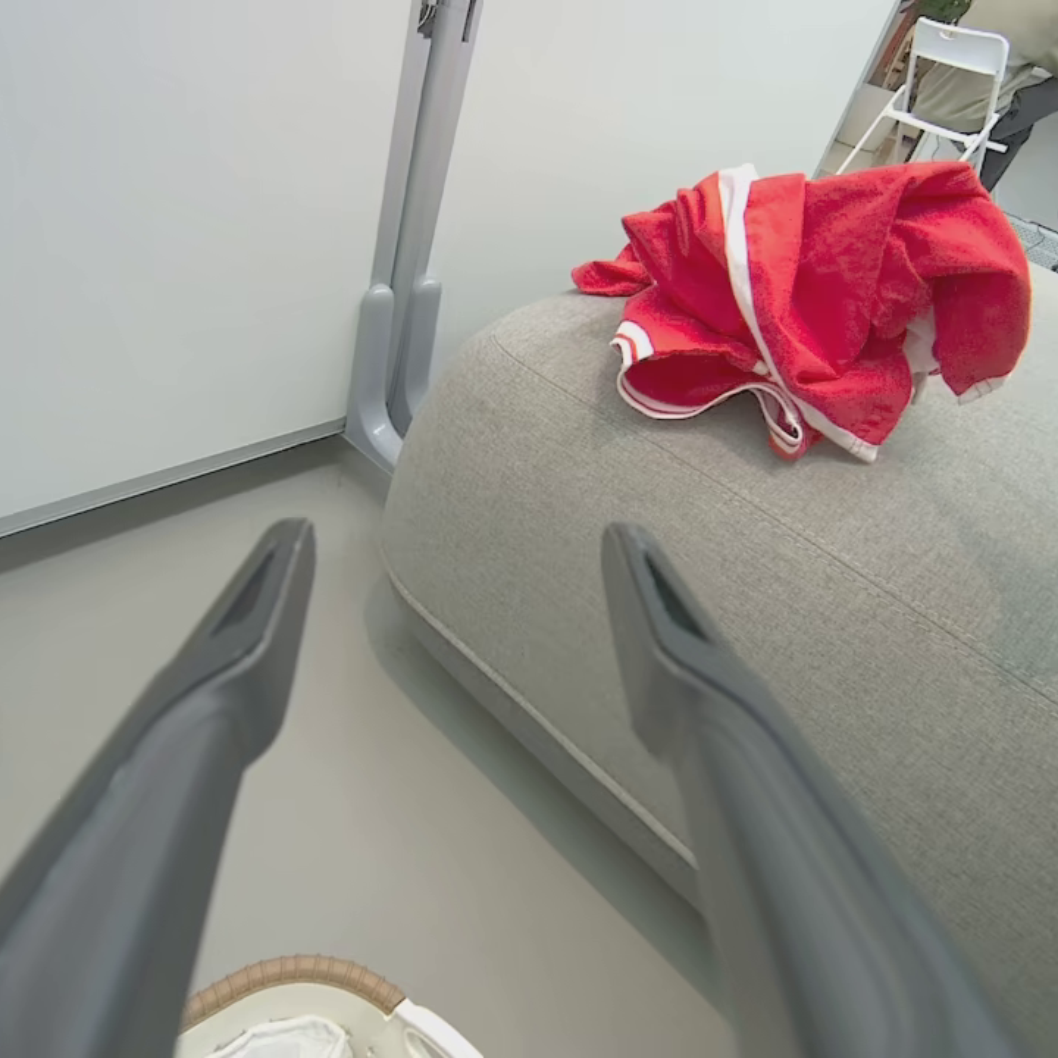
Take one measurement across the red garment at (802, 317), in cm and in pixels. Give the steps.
True span ~ 14.4 cm
Edge pixels: (799, 175), (805, 449)
Span in pixels = sqrt((805 - 799)**2 + (449 - 175)**2) = 274 px
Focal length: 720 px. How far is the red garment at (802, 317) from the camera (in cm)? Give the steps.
Distance = focal length * true span / span in pixels = 720 * 14.4 / 274 = 37.8 cm
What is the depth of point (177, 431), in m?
0.668
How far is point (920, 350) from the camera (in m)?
0.375
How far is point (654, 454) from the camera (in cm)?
41.1
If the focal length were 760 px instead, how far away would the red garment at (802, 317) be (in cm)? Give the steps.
Distance = focal length * true span / span in pixels = 760 * 14.4 / 274 = 39.9 cm
